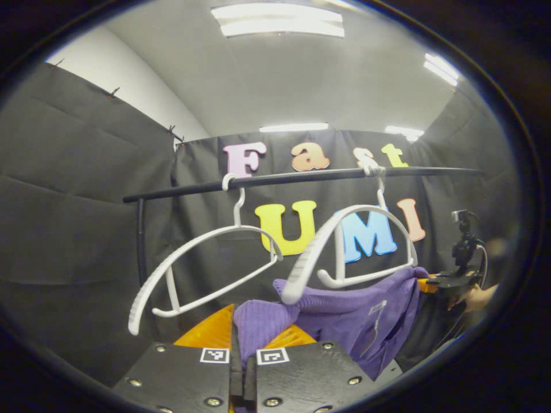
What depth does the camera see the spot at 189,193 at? 299 mm.
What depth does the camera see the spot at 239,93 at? 1829 mm.
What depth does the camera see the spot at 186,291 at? 817 mm.
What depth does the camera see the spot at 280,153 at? 1135 mm.
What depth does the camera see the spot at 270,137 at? 1179 mm.
